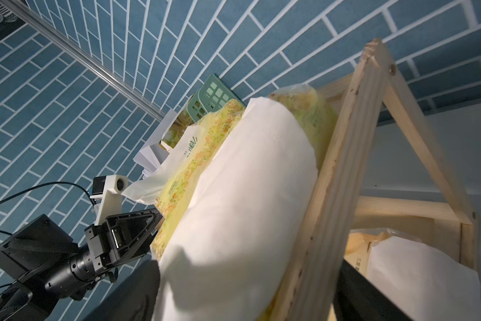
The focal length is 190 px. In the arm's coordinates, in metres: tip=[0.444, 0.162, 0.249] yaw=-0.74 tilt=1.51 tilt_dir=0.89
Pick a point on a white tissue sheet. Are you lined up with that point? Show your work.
White tissue sheet: pixel (223, 262)
Going straight down, the gripper lands at: (238, 265)
Gap right in the image ~ 0.008 m, after correcting for the viewing angle (in raw pixels, the point is left of the landing spot)
Gap up in the image ~ -0.009 m
Image right, in the arm's axes = (cos(yaw), sin(yaw)) = (cos(-0.74), sin(-0.74)) = (0.738, -0.674)
Image up, in the arm's axes = (-sin(yaw), cos(yaw)) = (0.674, 0.738)
Move = gap right * image right + gap up * image up = 0.008 * (0.738, -0.674) + (-0.009) * (0.674, 0.738) = (0.000, -0.012) m
Target = tip + move = (0.444, 0.162) + (0.000, -0.012) = (0.444, 0.150) m
Distance to move = sqrt(0.000**2 + (-0.012)**2) = 0.012 m
Lined up (within 0.02 m)? 0.012 < 0.02, so yes
